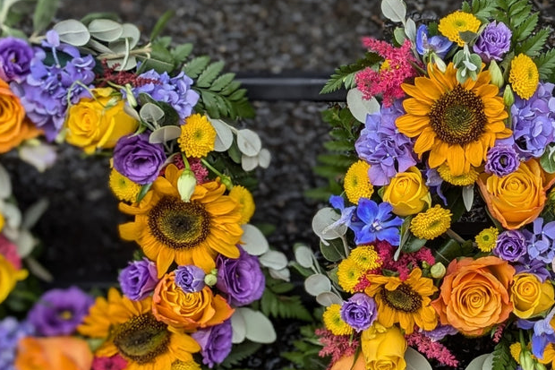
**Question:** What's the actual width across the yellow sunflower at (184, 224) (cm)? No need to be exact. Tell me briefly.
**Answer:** The yellow sunflower at (184, 224): about 10 cm.

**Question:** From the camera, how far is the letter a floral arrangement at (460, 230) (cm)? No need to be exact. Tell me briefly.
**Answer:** 99 cm, roughly.

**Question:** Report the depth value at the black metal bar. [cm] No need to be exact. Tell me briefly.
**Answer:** Looks like 102 cm.

